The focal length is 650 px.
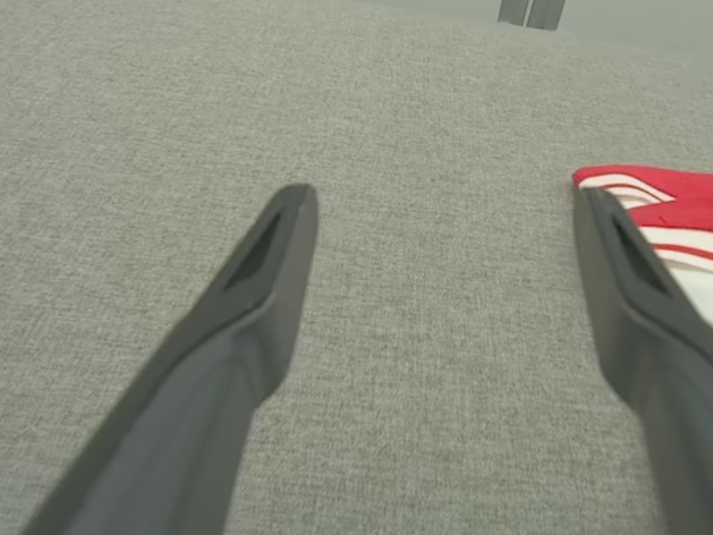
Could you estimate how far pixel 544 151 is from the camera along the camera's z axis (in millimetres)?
297

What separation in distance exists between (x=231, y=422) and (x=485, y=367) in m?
0.146

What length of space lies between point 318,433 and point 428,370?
0.130ft

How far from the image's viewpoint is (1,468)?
0.610ft

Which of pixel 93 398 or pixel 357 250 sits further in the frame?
pixel 357 250

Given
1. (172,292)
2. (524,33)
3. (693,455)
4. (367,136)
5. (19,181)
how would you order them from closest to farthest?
(693,455) < (172,292) < (19,181) < (367,136) < (524,33)

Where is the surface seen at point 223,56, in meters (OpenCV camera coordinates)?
(-0.071, -0.112, 0.338)

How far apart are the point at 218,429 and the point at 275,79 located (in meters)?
0.272

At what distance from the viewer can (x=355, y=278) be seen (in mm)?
234

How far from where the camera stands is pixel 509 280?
0.238 meters

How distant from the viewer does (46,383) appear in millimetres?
202

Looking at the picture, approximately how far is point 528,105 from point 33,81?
24.4cm

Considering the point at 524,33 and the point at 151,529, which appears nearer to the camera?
the point at 151,529

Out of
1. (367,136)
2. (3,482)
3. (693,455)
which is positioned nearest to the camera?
(693,455)

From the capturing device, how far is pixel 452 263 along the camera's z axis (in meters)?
0.242

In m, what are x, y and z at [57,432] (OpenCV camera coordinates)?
(-0.082, 0.045, 0.193)

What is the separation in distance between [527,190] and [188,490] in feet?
0.758

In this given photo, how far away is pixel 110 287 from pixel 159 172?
0.198 feet

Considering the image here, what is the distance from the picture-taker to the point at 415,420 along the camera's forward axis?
0.201 metres

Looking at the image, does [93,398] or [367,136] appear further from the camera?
[367,136]

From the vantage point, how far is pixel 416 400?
0.672 ft

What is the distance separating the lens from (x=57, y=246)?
0.774ft

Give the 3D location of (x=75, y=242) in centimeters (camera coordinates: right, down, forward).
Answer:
(-9.8, -1.0, 23.8)
